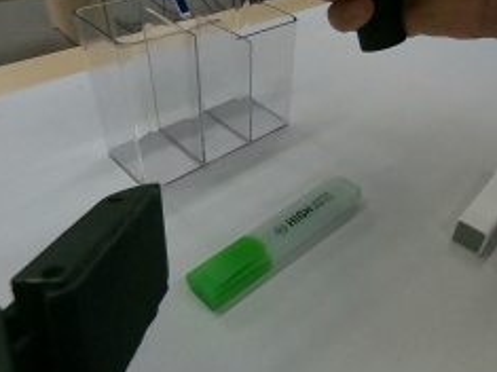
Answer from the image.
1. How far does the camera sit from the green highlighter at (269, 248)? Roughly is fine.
10 in
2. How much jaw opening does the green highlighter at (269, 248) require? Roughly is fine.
1 in
